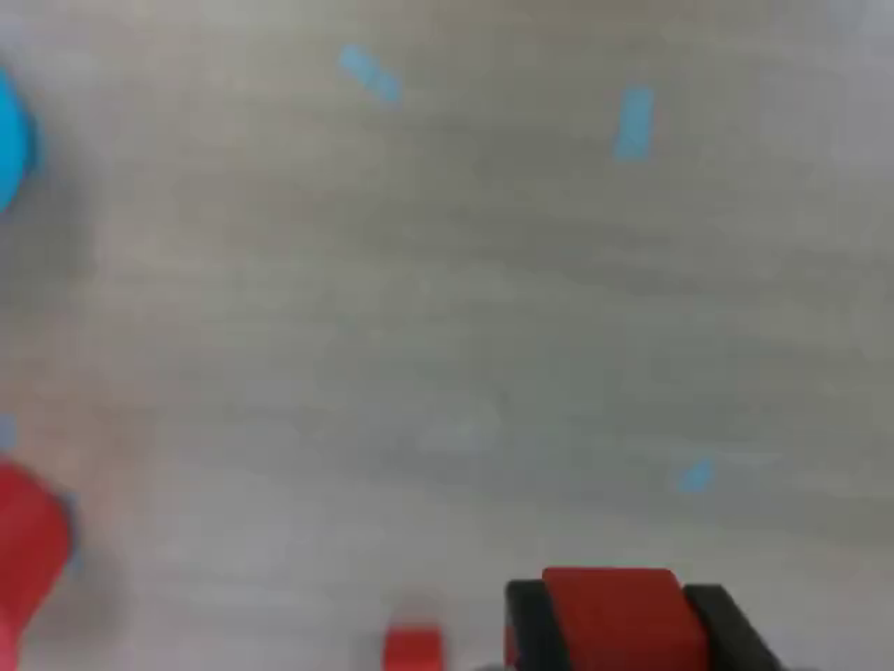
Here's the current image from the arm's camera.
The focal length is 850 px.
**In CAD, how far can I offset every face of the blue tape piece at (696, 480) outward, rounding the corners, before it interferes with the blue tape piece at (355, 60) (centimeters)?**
20

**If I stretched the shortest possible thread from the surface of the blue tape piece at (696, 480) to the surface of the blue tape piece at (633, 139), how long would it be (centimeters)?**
13

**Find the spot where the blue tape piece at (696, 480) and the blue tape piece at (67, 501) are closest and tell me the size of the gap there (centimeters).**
26

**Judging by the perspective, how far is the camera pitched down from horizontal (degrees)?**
66

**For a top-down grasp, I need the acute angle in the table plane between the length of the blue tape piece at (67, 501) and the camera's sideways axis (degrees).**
87

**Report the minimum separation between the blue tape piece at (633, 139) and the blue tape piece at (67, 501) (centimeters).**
27

